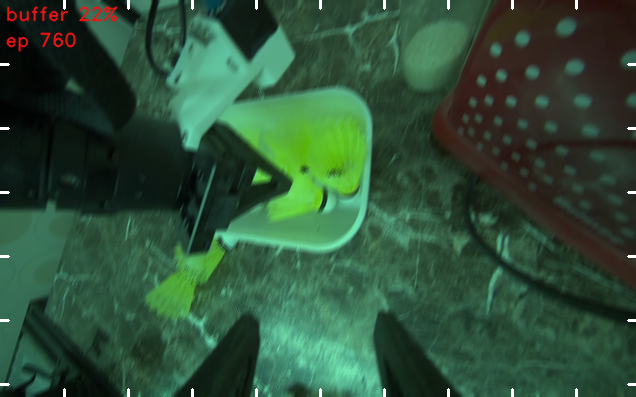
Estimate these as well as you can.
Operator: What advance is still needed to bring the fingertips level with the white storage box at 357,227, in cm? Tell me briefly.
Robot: Around 11.1 centimetres to go.
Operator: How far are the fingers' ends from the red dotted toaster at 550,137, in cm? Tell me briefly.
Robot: It's 16.2 centimetres.
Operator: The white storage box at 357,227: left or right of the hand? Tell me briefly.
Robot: Going by the photo, right.
